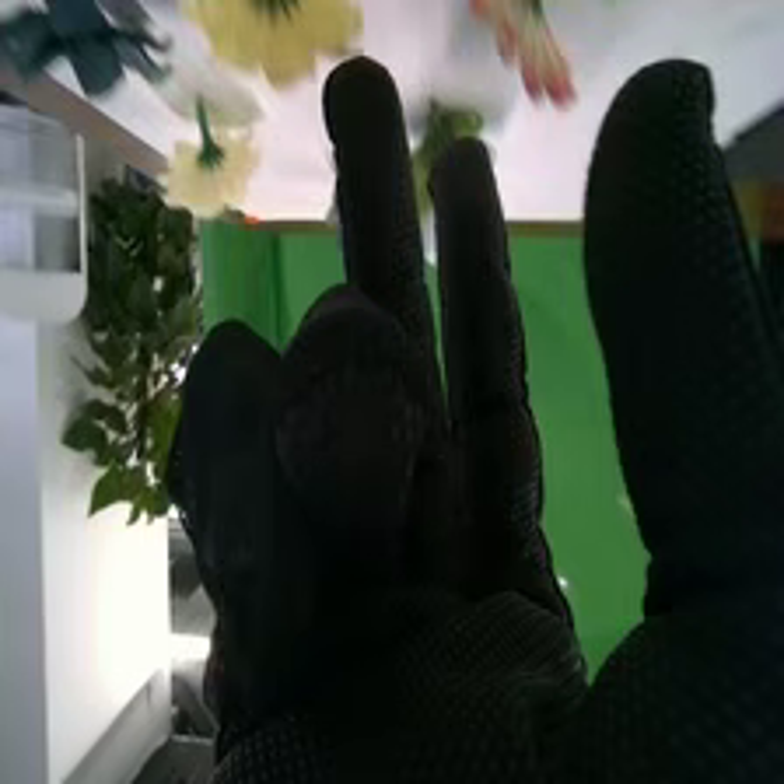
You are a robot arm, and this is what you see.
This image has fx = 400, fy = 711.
How far apart, point to point, are the green leafy plant near 141,313 and the yellow bloom near 201,180? Measure in feet. Digits only. Answer: 9.4
